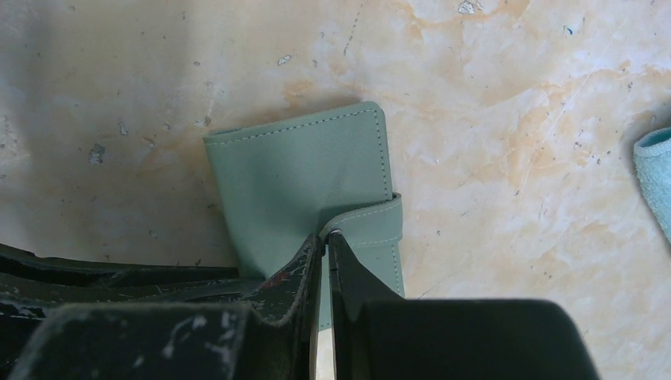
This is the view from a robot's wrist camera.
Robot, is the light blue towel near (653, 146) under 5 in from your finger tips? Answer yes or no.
No
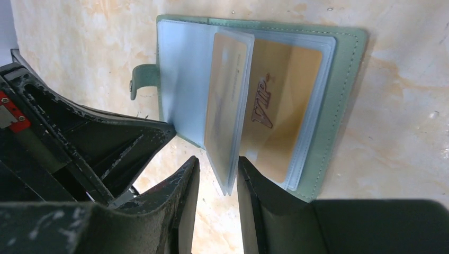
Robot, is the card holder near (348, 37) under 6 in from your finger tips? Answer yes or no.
Yes
